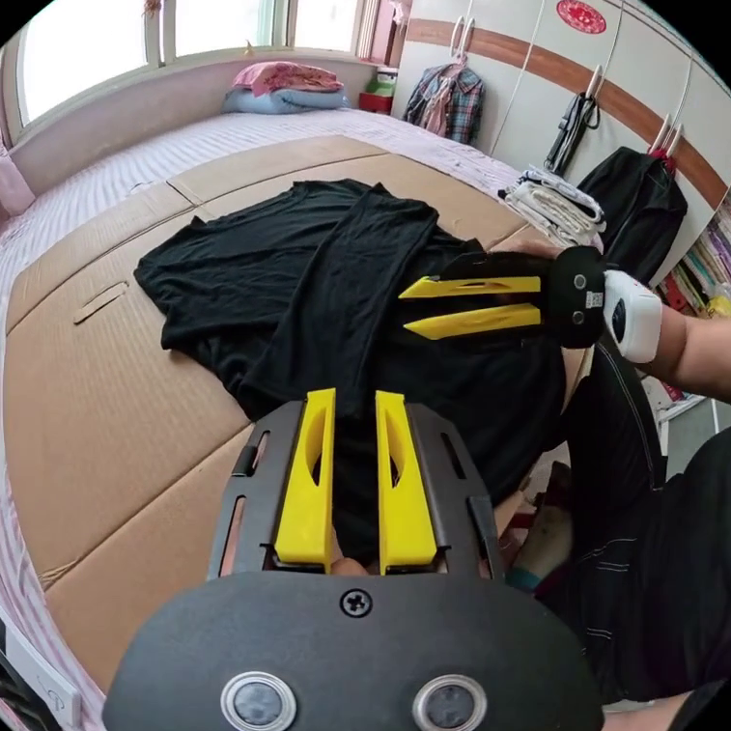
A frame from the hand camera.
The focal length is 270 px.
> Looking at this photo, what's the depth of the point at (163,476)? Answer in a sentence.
From the lens, the point at (163,476) is about 10.8 inches away.
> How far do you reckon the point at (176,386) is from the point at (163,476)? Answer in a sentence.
The 3D distance between the point at (176,386) and the point at (163,476) comes to 5.4 inches.
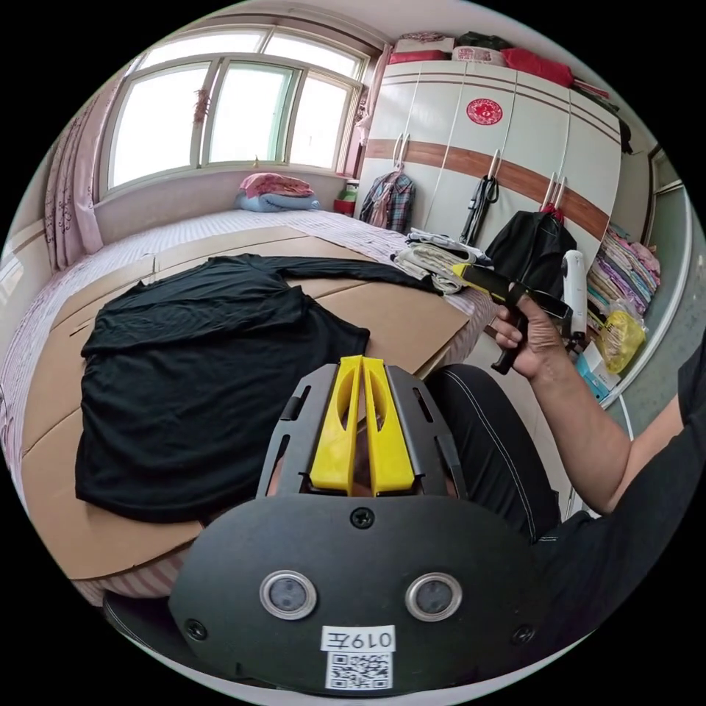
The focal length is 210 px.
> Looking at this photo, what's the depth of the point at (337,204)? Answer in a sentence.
From the lens, the point at (337,204) is about 119.0 inches away.
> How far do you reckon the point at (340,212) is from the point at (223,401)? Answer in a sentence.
The 3D distance between the point at (340,212) and the point at (223,401) comes to 149.0 inches.
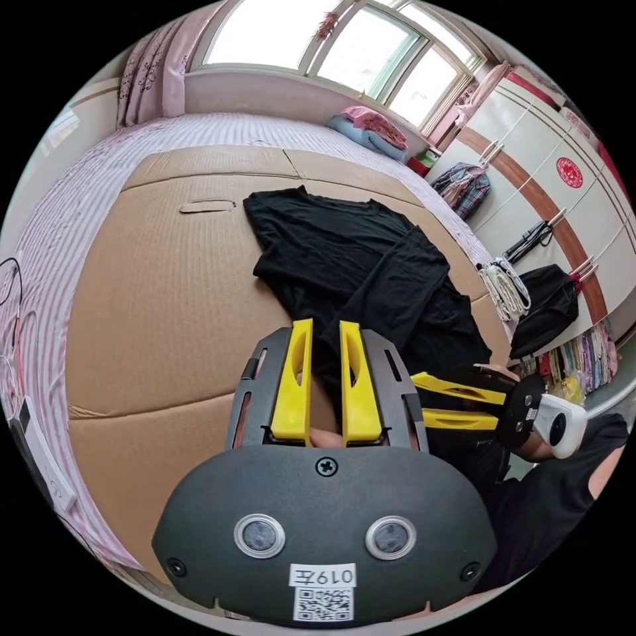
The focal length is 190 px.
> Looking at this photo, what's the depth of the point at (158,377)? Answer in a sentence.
From the lens, the point at (158,377) is about 8.2 inches away.
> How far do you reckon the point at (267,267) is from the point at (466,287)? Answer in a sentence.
The 3D distance between the point at (267,267) and the point at (466,287) comes to 33.4 inches.
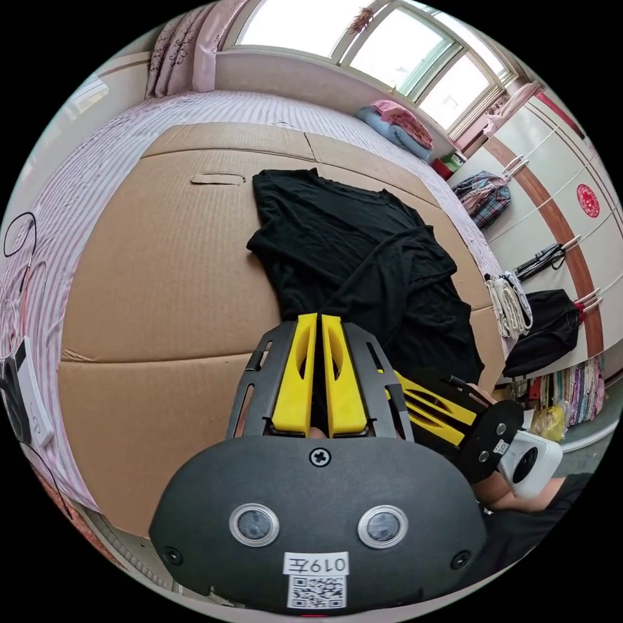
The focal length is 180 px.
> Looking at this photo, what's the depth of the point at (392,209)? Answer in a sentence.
From the lens, the point at (392,209) is about 23.5 inches away.
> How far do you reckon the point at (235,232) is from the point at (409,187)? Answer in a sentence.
The 3D distance between the point at (235,232) and the point at (409,187) comes to 41.4 inches.
